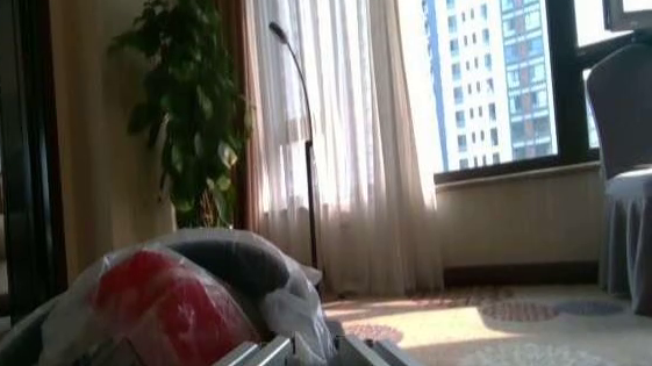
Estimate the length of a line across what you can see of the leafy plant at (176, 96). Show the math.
True span ≈ 59.2 cm
Edge pixels: (133, 108), (234, 82)
Span in the image = sqrt((234 - 133)^2 + (108 - 82)^2) = 104 px
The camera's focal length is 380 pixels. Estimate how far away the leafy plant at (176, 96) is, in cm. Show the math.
Distance from the camera = focal length * true span / span in the image = 380 * 59.2 / 104 = 216.3 cm
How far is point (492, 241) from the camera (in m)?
2.121
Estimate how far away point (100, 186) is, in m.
2.241
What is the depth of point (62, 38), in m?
2.354
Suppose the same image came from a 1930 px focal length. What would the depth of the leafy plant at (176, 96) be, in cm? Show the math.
Distance from the camera = focal length * true span / span in the image = 1930 * 59.2 / 104 = 1098.6 cm
